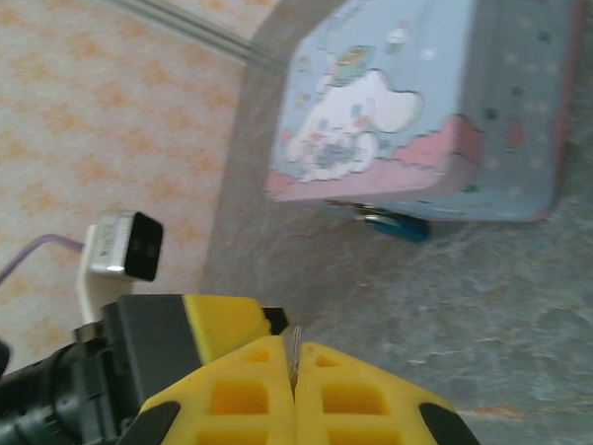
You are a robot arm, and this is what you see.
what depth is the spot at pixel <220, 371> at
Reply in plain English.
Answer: The depth is 3.0 inches.
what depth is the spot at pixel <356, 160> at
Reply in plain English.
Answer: The depth is 7.6 inches.
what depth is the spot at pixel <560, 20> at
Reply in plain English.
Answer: The depth is 6.9 inches.
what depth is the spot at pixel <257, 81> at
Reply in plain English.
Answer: The depth is 25.7 inches.
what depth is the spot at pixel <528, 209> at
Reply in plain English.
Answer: The depth is 6.9 inches.
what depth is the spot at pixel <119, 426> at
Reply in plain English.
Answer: The depth is 7.4 inches.
